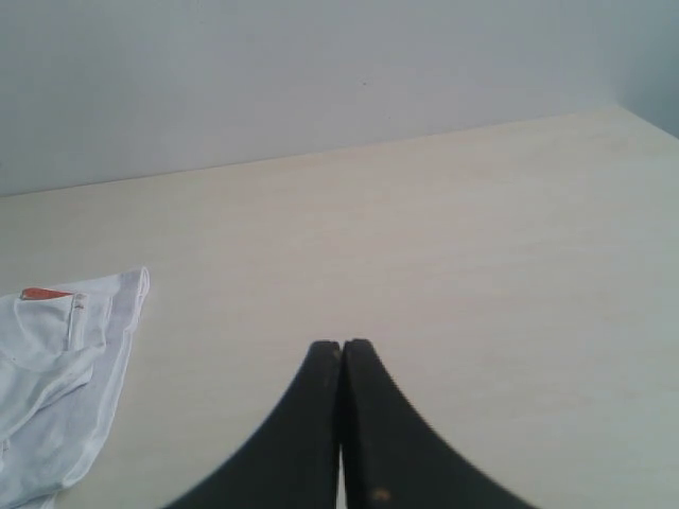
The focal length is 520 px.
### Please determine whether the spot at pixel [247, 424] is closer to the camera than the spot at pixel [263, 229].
Yes.

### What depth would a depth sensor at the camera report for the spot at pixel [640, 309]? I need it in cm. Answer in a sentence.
The spot at pixel [640, 309] sits about 37.1cm away.

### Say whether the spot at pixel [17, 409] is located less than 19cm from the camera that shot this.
No.

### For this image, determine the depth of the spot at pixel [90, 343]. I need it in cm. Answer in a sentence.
It's roughly 40.0cm from the lens.

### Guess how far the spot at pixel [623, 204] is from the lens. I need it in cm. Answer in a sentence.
I'd say 48.4cm.

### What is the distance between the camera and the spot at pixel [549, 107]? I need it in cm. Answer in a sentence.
It's 65.3cm away.

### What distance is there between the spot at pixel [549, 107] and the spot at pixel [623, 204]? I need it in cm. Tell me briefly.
Just about 21.3cm.

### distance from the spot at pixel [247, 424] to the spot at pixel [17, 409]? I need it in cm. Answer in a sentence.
They're about 15.9cm apart.

